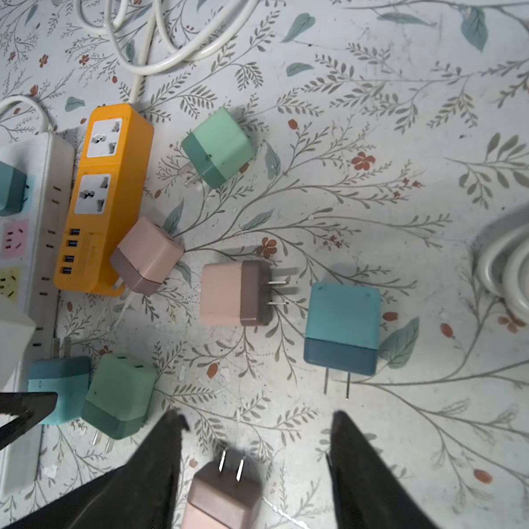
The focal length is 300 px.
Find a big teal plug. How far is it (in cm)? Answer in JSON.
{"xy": [342, 330], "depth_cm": 17.2}
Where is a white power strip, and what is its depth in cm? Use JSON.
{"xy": [50, 205], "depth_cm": 28.6}
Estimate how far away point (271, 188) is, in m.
0.236
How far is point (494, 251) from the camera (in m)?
0.167
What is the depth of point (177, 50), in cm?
29.4
